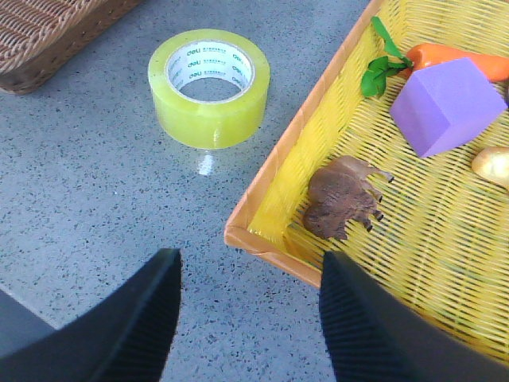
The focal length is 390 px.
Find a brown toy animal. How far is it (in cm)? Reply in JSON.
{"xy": [338, 189], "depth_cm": 31.0}
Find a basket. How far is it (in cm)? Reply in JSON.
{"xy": [437, 251], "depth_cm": 32.1}
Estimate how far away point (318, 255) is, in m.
0.31
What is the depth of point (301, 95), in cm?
41.0
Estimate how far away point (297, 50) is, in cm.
44.1
